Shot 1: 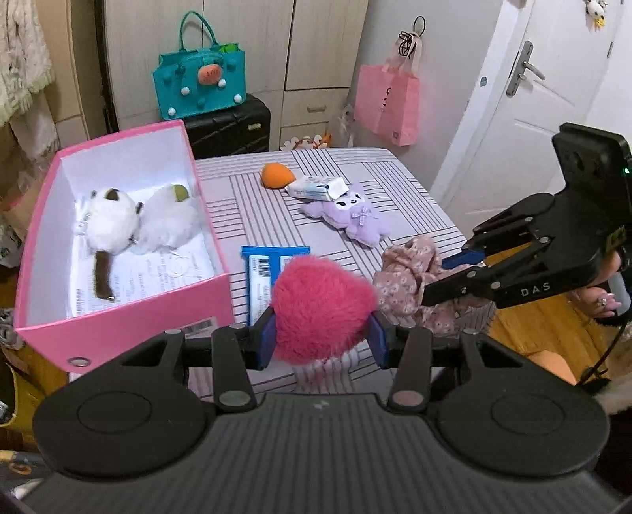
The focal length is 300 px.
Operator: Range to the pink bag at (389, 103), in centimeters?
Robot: about 96.6 centimetres
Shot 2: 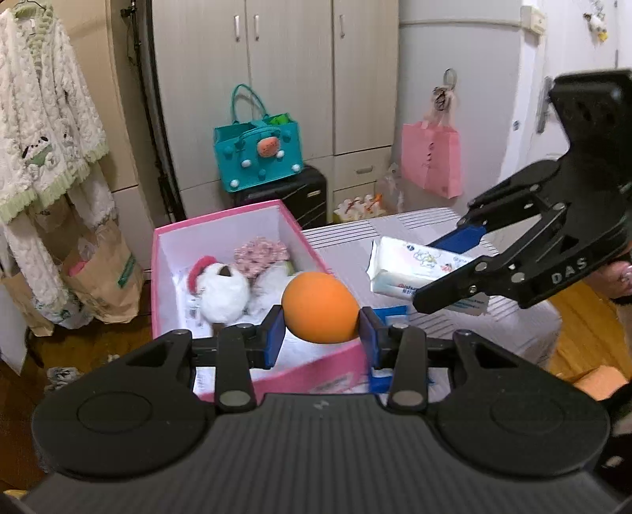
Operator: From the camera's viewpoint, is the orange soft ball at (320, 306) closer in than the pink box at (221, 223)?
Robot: yes
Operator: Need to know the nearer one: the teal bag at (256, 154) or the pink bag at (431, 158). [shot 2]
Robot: the teal bag
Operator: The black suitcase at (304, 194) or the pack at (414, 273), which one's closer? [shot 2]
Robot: the pack
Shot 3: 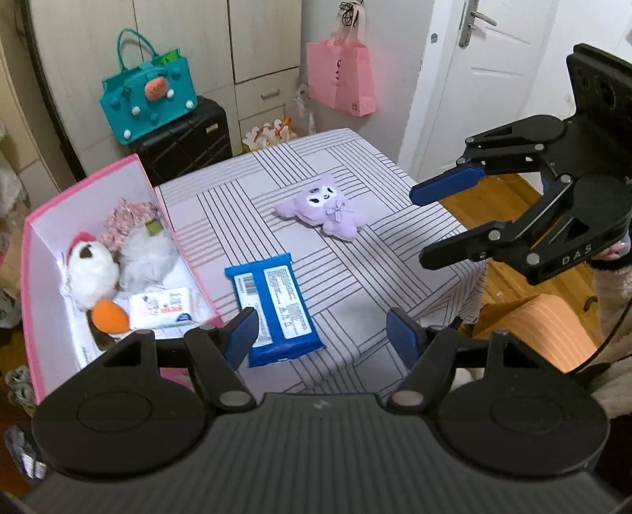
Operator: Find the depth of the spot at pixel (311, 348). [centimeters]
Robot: about 29.8 centimetres
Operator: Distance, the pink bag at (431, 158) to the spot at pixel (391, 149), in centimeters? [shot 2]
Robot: about 36.1 centimetres
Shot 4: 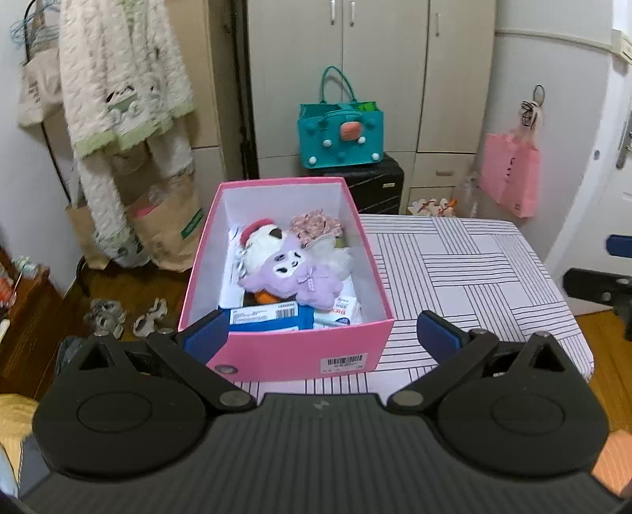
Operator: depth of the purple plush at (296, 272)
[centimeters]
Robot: about 34.7 centimetres
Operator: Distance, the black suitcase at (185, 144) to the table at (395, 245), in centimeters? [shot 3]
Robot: about 77.9 centimetres
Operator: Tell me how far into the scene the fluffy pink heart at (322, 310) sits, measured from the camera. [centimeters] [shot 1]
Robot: about 13.5 centimetres
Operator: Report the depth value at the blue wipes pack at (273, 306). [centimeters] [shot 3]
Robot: about 31.5 centimetres
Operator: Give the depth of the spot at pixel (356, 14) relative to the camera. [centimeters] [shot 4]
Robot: about 81.2 centimetres
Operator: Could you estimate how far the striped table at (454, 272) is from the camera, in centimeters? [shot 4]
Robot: about 44.7 centimetres
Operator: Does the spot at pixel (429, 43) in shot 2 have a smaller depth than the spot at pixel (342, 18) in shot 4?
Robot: no
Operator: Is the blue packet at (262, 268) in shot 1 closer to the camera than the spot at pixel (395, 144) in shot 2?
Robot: yes
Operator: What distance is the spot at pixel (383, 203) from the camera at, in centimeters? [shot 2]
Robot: about 144.3 centimetres
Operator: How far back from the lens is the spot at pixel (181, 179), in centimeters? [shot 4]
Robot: about 109.7 centimetres
